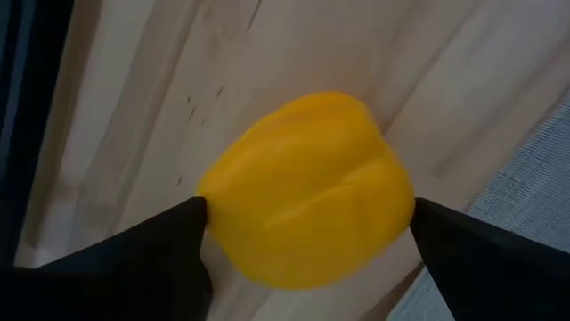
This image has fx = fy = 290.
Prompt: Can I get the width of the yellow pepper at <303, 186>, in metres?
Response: roughly 0.073 metres

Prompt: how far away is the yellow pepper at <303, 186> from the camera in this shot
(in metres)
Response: roughly 0.096 metres

